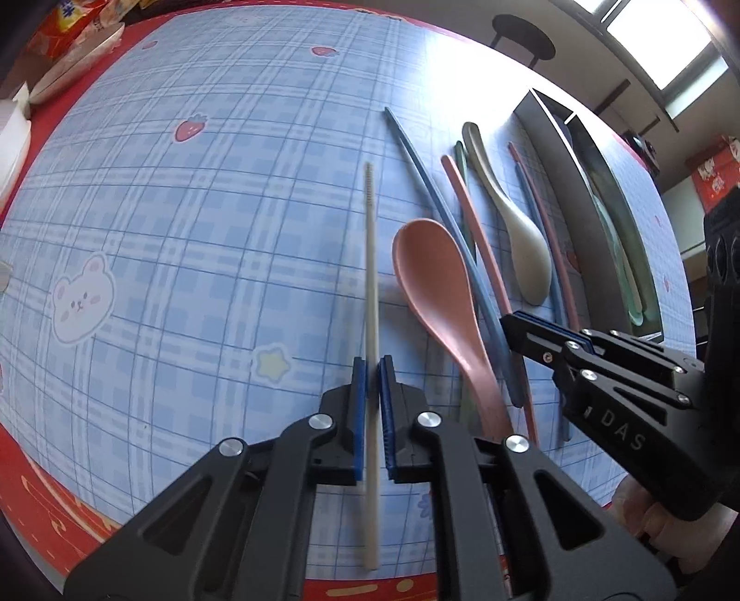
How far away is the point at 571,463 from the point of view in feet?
0.485

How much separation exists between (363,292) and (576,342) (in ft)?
0.366

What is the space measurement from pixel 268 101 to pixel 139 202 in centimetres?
12.0

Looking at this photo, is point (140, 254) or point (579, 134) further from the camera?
point (579, 134)

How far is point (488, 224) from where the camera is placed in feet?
0.591

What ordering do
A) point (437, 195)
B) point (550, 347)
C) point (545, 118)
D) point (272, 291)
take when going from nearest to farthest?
point (550, 347) < point (272, 291) < point (437, 195) < point (545, 118)

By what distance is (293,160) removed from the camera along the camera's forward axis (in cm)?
16.0

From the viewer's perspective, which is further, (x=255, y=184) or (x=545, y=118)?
(x=545, y=118)

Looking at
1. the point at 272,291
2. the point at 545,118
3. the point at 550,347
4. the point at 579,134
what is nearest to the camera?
the point at 550,347

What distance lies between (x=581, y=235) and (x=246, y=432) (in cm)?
27.5

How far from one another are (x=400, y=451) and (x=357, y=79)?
0.268 m

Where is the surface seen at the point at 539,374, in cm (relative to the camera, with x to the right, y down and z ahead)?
(11.1, 5.1, 15.9)

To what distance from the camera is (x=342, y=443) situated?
0.074 metres

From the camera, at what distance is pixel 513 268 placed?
168mm

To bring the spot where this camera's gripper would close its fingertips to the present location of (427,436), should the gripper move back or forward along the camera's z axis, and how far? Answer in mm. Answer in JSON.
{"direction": "back", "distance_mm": 58}

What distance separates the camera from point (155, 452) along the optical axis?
0.099 meters

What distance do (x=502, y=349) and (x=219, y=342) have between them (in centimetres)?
14.5

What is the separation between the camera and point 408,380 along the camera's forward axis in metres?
0.140

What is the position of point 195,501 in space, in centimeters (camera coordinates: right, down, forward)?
(-4.3, 5.0, 4.6)

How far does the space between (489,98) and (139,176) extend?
0.338 m

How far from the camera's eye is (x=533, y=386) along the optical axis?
6.13 inches

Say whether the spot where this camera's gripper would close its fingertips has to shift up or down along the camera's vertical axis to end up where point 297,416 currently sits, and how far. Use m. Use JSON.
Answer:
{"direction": "down", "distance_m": 0.022}

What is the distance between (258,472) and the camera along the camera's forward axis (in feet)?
0.209

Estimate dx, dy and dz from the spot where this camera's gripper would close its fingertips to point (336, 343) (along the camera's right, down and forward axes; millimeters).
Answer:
(-16, -12, 7)

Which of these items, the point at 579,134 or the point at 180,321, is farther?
the point at 579,134

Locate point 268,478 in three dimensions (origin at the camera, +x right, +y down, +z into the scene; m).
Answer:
(-0.024, 0.043, 0.054)

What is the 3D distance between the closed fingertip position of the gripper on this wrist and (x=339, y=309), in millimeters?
35
